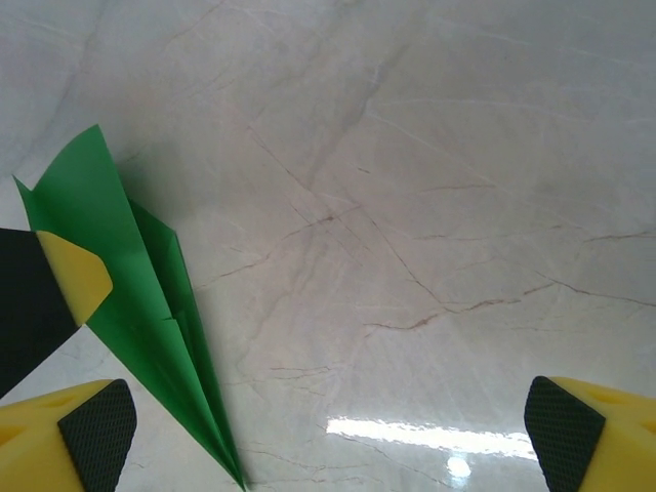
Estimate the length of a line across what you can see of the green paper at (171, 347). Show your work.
Physical span ≈ 18.6 cm
Endpoints: (59, 154), (240, 465)
Apparent span = √((240 − 59)² + (465 − 154)²) = 360 px
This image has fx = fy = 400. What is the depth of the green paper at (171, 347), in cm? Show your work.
Depth = focal length × physical span / apparent span = 400 × 18.6 / 360 = 20.7 cm
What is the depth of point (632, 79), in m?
0.11
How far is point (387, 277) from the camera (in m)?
0.15
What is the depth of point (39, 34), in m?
0.26
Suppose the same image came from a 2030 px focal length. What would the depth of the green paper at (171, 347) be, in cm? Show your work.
Depth = focal length × physical span / apparent span = 2030 × 18.6 / 360 = 104.9 cm
